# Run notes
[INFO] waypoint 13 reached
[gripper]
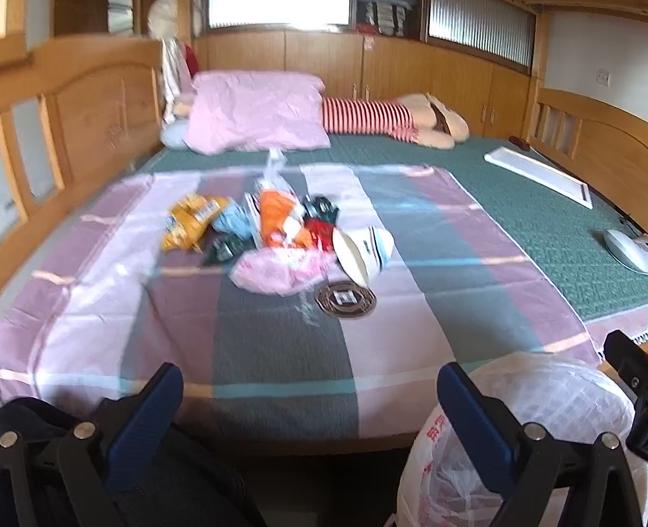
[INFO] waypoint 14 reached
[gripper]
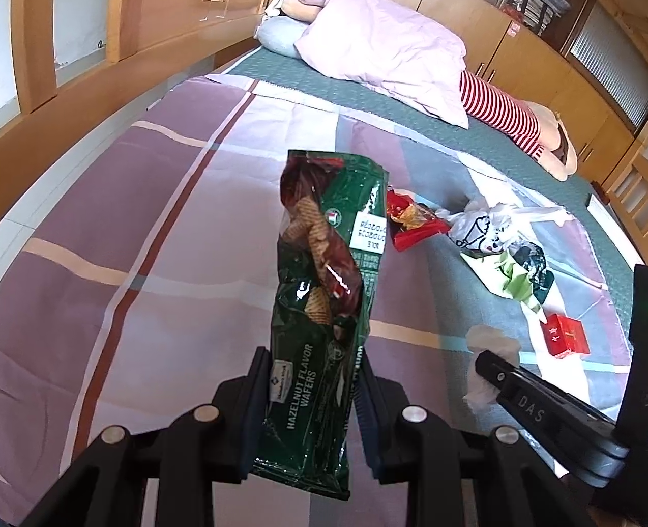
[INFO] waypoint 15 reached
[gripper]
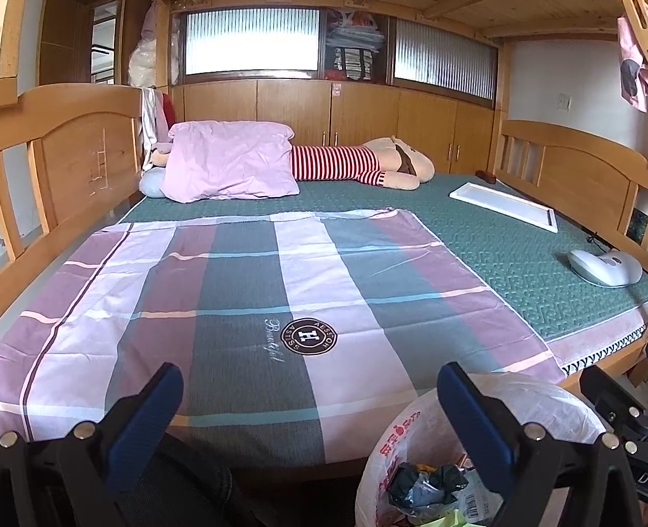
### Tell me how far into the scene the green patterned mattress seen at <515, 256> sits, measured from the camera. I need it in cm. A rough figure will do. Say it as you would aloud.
seventy-six centimetres

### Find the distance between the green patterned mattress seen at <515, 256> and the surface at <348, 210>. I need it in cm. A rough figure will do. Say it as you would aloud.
fifty-three centimetres

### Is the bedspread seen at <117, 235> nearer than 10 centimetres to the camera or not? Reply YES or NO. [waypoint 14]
NO

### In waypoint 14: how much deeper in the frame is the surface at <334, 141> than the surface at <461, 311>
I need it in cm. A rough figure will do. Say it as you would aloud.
thirteen centimetres

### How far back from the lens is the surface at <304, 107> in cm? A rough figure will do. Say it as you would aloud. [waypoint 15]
one hundred forty-seven centimetres

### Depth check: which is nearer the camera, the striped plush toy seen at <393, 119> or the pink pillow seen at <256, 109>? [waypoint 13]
the pink pillow

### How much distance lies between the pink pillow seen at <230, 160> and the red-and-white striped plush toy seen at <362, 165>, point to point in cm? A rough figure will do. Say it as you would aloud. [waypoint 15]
fifty-six centimetres

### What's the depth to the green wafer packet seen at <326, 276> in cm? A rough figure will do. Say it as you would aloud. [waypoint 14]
ten centimetres

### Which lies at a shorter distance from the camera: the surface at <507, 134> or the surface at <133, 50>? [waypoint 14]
the surface at <133, 50>

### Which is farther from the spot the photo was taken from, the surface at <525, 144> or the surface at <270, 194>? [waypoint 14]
the surface at <525, 144>

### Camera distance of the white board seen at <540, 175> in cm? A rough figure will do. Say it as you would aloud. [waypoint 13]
one hundred five centimetres

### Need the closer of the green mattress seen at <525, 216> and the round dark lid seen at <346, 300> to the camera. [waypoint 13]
the round dark lid

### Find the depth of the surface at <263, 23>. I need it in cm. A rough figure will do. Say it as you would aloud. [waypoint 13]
one hundred twenty-one centimetres

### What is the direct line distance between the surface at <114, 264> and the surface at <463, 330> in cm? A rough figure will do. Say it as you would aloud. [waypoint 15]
seventy-two centimetres

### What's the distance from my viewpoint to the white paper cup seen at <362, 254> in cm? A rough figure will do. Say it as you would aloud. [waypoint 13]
forty-three centimetres

